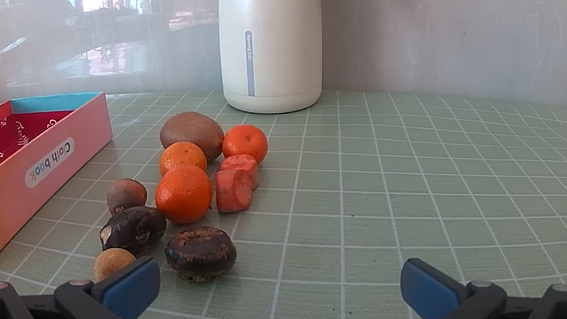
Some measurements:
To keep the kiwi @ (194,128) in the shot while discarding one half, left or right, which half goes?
Right.
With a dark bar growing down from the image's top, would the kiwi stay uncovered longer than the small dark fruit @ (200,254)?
No.
